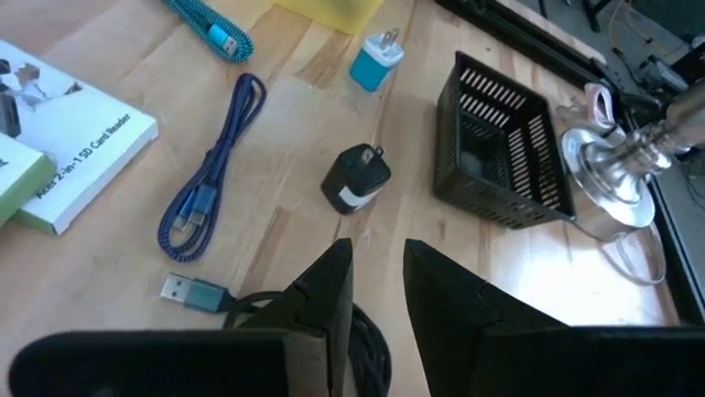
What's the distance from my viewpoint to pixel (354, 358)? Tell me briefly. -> Pixel (354, 358) is at a depth of 7.9 in.
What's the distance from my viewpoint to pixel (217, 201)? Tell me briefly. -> Pixel (217, 201) is at a depth of 8.7 in.
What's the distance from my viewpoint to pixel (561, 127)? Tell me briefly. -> Pixel (561, 127) is at a depth of 17.4 in.
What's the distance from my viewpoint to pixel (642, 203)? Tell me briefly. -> Pixel (642, 203) is at a depth of 14.6 in.
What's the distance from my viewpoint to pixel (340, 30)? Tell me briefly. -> Pixel (340, 30) is at a depth of 14.7 in.
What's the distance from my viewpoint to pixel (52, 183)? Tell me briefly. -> Pixel (52, 183) is at a depth of 7.0 in.
